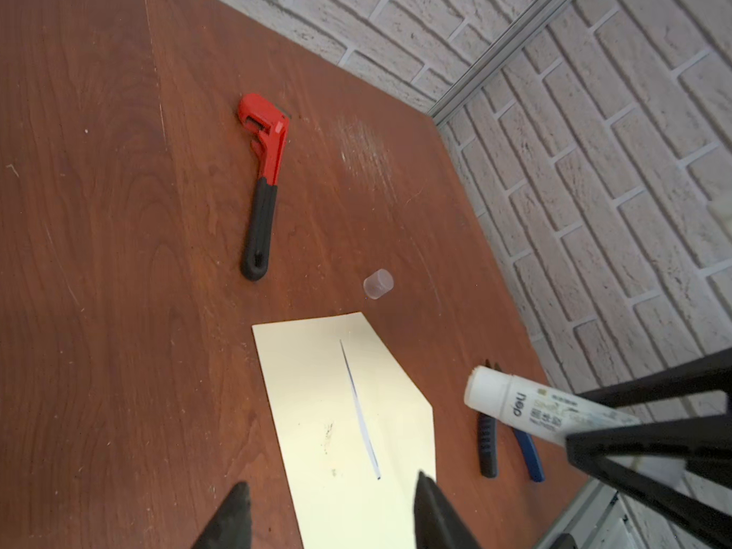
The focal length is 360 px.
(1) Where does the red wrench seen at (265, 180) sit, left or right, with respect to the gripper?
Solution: Left, as far as I can tell.
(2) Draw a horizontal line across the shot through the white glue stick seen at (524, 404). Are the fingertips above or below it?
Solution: In the shot, the fingertips are below the white glue stick seen at (524, 404).
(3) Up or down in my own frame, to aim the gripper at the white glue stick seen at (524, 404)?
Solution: You'd move down.
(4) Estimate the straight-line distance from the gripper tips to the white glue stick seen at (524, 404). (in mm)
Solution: 135 millimeters from the fingertips.
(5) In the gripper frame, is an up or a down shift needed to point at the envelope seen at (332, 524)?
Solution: Go down.
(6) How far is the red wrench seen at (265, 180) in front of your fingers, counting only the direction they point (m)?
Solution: 0.316 meters.
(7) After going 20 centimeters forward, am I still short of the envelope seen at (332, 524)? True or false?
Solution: false
